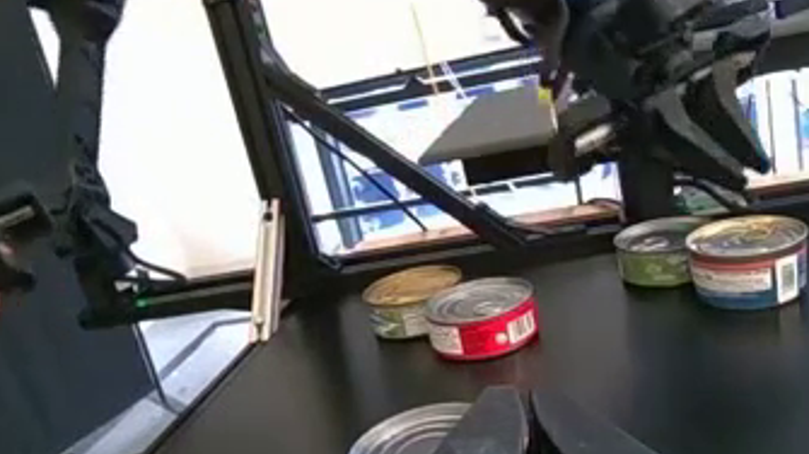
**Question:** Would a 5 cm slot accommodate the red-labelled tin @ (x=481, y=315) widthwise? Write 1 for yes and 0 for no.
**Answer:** 0

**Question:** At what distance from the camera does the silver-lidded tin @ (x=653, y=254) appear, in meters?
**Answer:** About 0.62 m

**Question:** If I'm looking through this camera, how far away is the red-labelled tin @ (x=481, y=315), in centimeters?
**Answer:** About 57 cm

